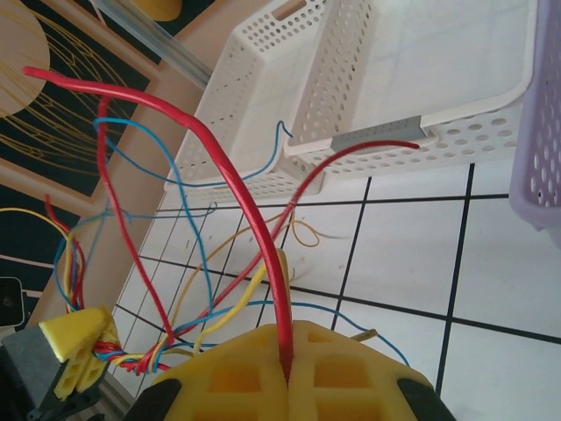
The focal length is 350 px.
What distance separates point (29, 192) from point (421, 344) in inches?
27.66

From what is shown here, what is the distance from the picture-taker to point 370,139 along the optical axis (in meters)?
0.27

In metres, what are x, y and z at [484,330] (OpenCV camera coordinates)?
(0.140, 0.080, 0.236)

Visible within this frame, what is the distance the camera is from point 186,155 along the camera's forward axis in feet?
1.82

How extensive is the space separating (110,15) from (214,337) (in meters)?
0.72

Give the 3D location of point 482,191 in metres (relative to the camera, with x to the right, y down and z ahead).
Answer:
(0.163, -0.018, 0.277)

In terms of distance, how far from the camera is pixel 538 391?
0.671 ft

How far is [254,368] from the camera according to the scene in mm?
70

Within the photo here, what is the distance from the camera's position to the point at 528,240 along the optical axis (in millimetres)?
240

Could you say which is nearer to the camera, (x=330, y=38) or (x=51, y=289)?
(x=330, y=38)

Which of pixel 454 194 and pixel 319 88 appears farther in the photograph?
pixel 319 88

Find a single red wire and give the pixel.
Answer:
(240, 188)

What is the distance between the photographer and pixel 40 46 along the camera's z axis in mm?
660

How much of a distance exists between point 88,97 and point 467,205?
2.431 ft

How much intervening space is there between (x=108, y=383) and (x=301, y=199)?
445 mm

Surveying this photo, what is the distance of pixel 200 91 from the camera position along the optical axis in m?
0.89

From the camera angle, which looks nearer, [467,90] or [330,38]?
[467,90]

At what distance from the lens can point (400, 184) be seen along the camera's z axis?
33.5 cm
